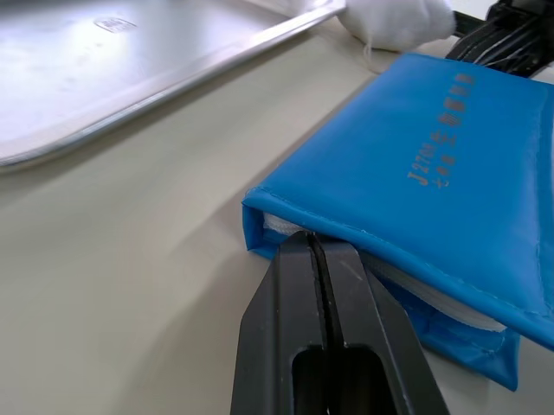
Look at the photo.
less depth (the point at column 54, row 79 vs the white lining shows at column 279, row 225): the white lining shows at column 279, row 225
depth to the point at column 403, row 216: 93 mm
estimated 3D distance, the white lining shows at column 279, row 225 to the point at column 403, row 216: 35 mm
